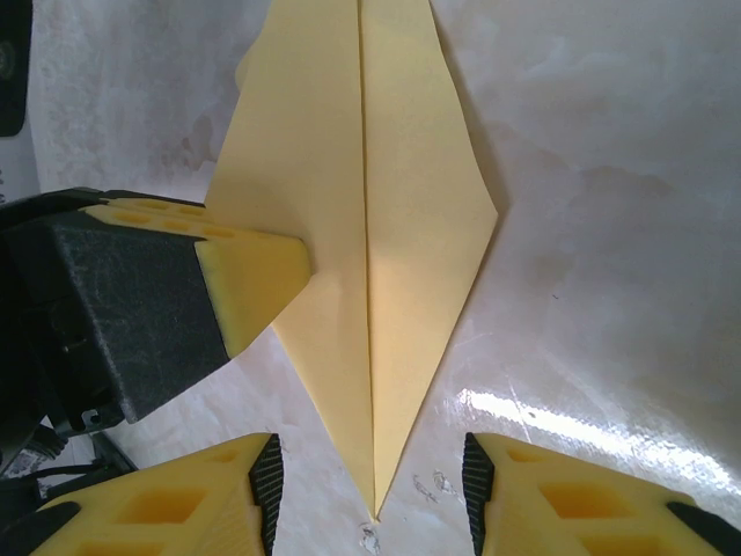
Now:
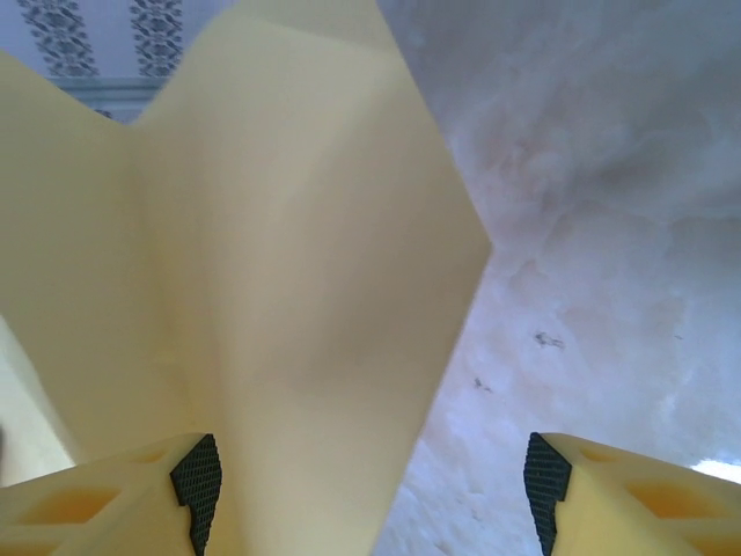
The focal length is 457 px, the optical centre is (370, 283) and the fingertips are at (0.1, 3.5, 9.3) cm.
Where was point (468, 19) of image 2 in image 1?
out of view
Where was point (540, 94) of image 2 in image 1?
out of view
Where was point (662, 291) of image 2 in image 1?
[555, 245]
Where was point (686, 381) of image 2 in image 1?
[548, 342]
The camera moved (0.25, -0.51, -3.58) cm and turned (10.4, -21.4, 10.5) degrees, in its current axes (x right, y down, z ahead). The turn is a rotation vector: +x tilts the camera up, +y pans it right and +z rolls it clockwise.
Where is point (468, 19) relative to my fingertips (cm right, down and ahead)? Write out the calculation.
Match in image 1: out of view, so can't triangulate
Estimated depth: about 17.9 cm
Right of the camera: about 3.9 cm
Down from the camera: about -10.5 cm
From the fingertips = (right, down, depth) - fingertips = (3.9, -10.5, 17.9) - (0.1, 3.5, 9.3) = (3.8, -14.0, 8.6) cm
Would the fingertips close on that exact spot? no
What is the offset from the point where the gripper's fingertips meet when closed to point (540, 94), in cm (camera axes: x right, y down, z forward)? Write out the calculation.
Match in image 1: out of view, so can't triangulate
Estimated depth: about 15.4 cm
Right of the camera = (x - centre x) * depth / focal length = (540 - 370) * 15.4 / 457 = 5.7 cm
Down from the camera = (y - centre y) * depth / focal length = (94 - 283) * 15.4 / 457 = -6.4 cm
From the fingertips = (right, down, depth) - fingertips = (5.7, -6.4, 15.4) - (0.1, 3.5, 9.3) = (5.6, -9.9, 6.1) cm
Would the fingertips close on that exact spot? no
